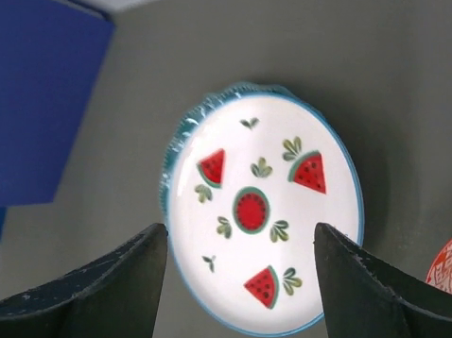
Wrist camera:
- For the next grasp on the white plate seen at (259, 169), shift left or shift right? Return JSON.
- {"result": "right"}
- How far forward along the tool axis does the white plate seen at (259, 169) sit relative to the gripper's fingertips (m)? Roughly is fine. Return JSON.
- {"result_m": 0.14}
